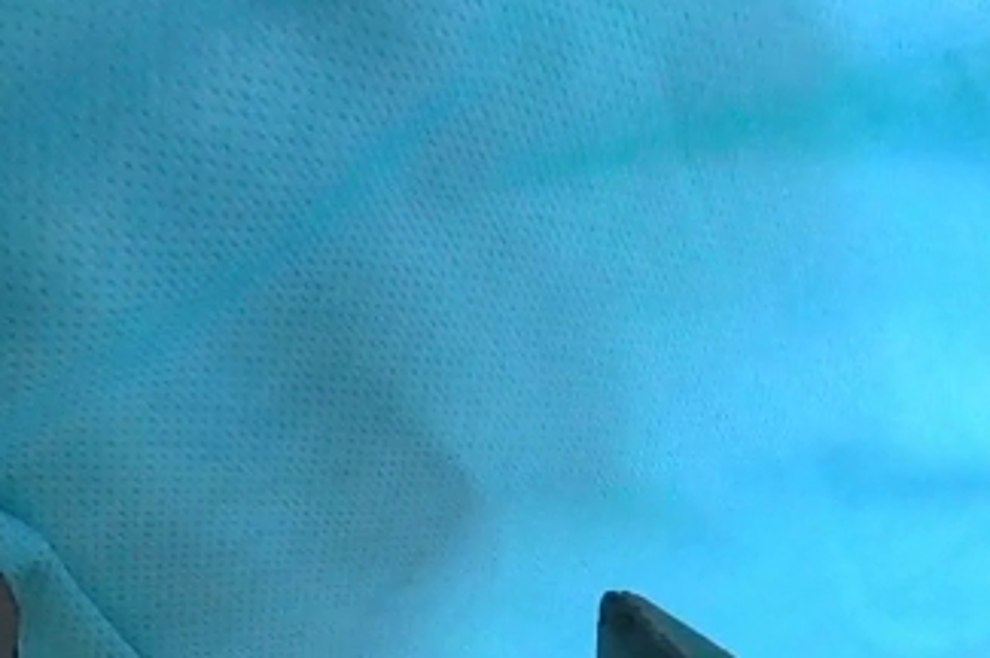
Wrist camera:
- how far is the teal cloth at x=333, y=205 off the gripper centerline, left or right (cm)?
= right: 0.4
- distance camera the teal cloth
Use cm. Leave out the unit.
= 14.2
